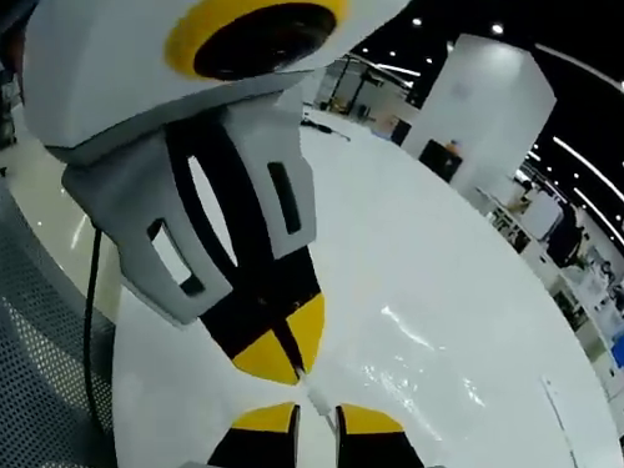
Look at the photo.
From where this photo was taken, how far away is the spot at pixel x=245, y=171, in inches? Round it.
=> about 3 inches
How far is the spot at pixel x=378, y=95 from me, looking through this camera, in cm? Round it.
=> about 488 centimetres
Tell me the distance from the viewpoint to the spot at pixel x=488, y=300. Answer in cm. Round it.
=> about 42 centimetres
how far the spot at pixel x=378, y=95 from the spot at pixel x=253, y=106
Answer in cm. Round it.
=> about 579 centimetres
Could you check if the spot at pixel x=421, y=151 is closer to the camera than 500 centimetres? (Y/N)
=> Y
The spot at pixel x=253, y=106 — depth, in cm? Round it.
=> about 8 centimetres
